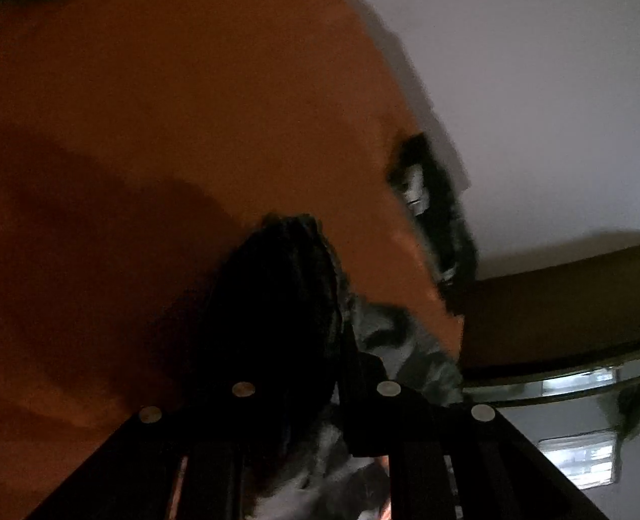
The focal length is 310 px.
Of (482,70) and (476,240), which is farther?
(476,240)

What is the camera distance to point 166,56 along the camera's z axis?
255mm

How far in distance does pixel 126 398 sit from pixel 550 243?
173.3cm

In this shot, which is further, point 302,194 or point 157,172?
point 302,194

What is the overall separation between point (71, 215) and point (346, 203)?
0.41m

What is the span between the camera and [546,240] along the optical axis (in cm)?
127.6

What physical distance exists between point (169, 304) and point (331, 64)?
1.862 ft

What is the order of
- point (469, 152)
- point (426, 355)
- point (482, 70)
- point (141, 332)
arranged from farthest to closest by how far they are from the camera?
point (469, 152) → point (482, 70) → point (426, 355) → point (141, 332)

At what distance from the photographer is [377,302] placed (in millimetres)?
531

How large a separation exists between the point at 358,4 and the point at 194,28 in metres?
0.96

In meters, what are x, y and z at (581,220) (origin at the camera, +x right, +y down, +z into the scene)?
(1.274, -0.171, 1.101)

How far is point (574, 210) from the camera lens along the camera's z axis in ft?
3.58

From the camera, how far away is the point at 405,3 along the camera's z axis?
32.21 inches

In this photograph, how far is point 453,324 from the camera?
0.92 m

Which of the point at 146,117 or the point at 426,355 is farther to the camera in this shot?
the point at 426,355

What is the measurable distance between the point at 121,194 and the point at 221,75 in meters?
0.21

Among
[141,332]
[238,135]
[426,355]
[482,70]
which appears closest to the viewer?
[141,332]

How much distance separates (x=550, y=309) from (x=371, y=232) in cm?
128.0

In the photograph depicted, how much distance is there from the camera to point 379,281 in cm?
55.4

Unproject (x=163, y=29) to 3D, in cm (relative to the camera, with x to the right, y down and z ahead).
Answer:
(-18.3, -26.5, 25.0)

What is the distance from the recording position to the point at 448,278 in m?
0.83

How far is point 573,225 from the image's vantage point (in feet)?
3.74

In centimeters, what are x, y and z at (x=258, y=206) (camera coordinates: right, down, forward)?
(-7.0, -6.1, 34.5)
